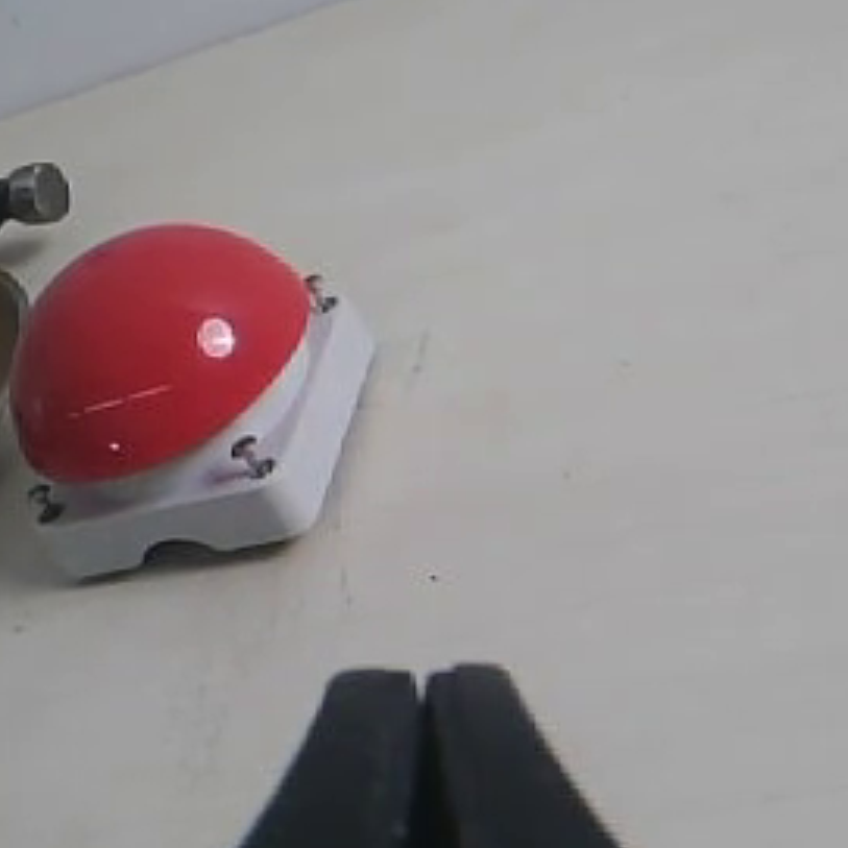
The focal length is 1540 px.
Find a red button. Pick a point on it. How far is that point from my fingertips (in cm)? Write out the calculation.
Where the fingertips would meet: pixel (426, 787), depth: about 12.0 cm
Red button: pixel (164, 333), depth: about 41.1 cm
Forward = object depth - fingertip depth = 41.1 - 12.0 = 29.1 cm
Right of the fingertips: about -6.6 cm
Down from the fingertips: about -3.9 cm
Straight-line distance = sqrt(forward^2 + right^2 + down^2) = sqrt(29.1^2 + (-6.6)^2 + (-3.9)^2) = 30.1 cm
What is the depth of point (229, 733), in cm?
37.8
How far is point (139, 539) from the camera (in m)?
0.428
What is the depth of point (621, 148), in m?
0.509
